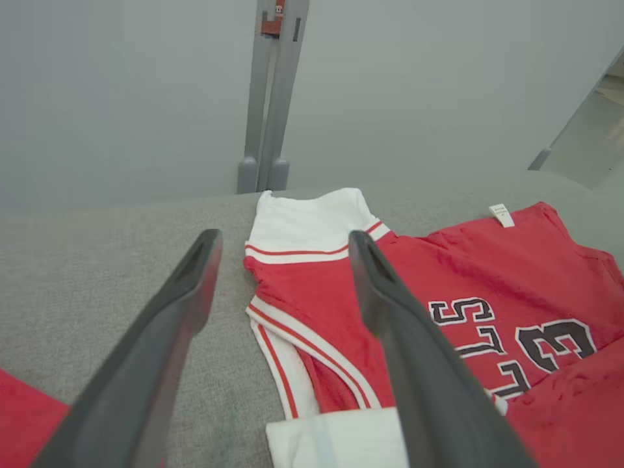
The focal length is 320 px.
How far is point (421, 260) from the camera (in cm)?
30.1
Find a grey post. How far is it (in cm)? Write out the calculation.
Location: (272, 97)
Edge pixels: (249, 93), (290, 98)
Apparent size = √((290 − 249)² + (98 − 93)²) = 41 px
Actual size ≈ 7.9 cm
Depth = focal length × actual size / apparent size = 320 × 7.9 / 41 = 61.7 cm
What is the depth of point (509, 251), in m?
0.327
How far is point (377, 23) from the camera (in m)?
0.554
